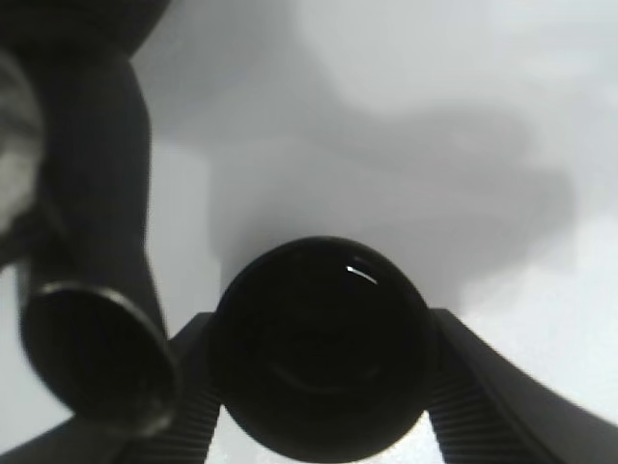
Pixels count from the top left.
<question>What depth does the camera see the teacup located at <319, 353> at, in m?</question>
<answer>0.127 m</answer>
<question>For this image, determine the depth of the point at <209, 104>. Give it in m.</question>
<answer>0.122 m</answer>
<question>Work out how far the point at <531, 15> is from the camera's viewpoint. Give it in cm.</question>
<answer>12.6 cm</answer>
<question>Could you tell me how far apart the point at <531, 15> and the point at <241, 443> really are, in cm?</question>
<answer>13.6 cm</answer>
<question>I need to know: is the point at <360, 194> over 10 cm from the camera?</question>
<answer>yes</answer>
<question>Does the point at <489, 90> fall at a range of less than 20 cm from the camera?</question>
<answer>yes</answer>
